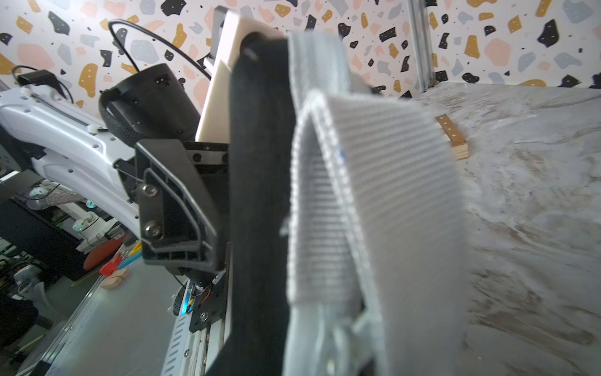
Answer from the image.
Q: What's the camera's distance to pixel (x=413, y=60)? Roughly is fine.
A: 67 centimeters
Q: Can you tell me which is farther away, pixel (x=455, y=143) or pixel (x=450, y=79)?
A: pixel (x=450, y=79)
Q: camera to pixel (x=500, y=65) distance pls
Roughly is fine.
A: 50 centimeters
